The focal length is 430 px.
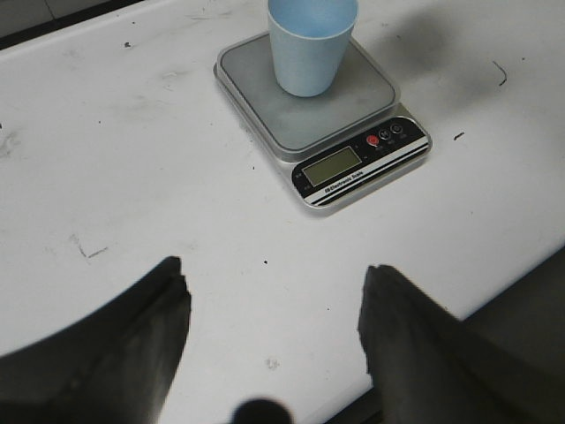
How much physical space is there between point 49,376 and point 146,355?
0.086ft

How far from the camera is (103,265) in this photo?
367 mm

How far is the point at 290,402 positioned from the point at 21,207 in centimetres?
28.6

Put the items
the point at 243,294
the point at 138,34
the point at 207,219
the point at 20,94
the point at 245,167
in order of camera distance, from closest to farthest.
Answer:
1. the point at 243,294
2. the point at 207,219
3. the point at 245,167
4. the point at 20,94
5. the point at 138,34

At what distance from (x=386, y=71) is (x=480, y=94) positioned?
116 millimetres

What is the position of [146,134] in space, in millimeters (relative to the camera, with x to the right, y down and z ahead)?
(-136, -58, 433)

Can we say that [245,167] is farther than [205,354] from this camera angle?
Yes

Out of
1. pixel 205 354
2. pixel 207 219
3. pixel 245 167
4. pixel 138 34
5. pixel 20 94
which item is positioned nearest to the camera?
pixel 205 354

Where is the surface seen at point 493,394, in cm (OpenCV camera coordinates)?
(3.2, 3.0, 6.6)

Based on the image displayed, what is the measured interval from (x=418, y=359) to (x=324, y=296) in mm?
278

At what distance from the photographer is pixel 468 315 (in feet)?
1.176

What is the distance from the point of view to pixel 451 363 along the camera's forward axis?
77mm

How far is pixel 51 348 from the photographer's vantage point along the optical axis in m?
0.072

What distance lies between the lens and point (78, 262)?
367 mm

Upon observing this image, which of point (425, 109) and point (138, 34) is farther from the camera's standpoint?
point (138, 34)

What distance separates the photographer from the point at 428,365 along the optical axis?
84 mm

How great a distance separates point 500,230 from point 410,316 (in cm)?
34.9

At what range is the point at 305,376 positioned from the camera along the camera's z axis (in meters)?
0.330

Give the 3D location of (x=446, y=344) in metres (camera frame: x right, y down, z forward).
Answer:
(0.030, 0.028, 0.079)

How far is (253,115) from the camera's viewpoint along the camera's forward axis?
405 mm

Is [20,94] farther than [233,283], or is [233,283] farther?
[20,94]

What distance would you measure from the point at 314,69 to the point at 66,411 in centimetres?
34.7

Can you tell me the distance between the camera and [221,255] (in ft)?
1.228
